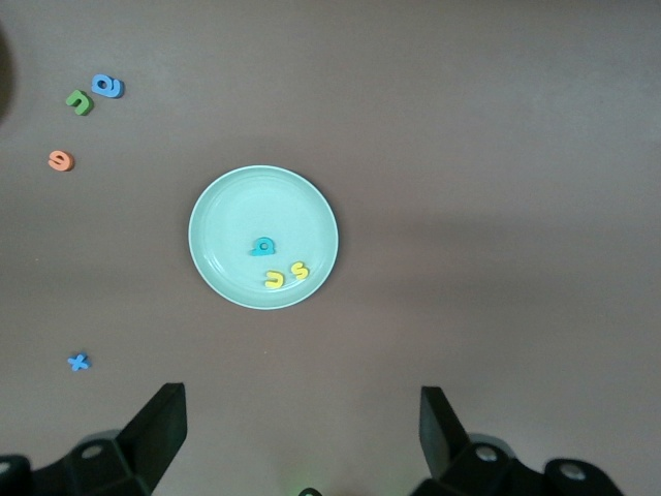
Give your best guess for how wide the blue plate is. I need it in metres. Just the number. 0.199
